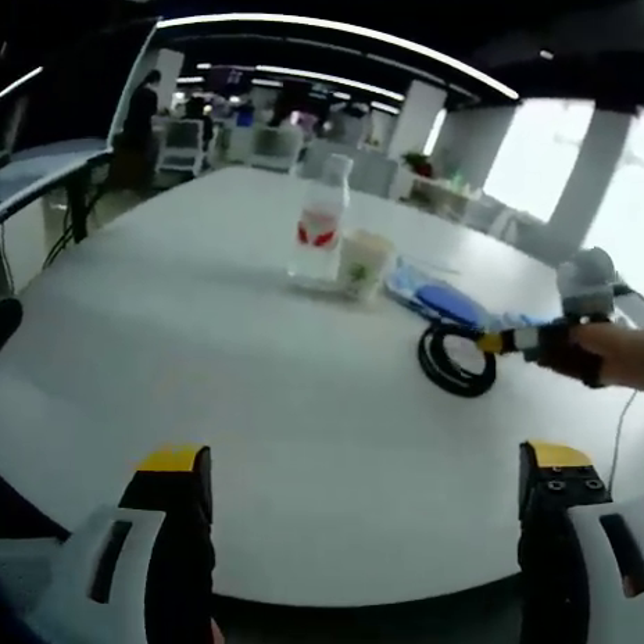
Query: Before the grasp: does the paper cup at pixel 365,253 fit within a 100 millimeters grip aperture? Answer yes or no.
Result: Yes
Query: How far into the scene is the paper cup at pixel 365,253, counting from the camera?
Result: 352 millimeters
Query: wondering how long the paper cup at pixel 365,253 is
Result: 95 millimeters
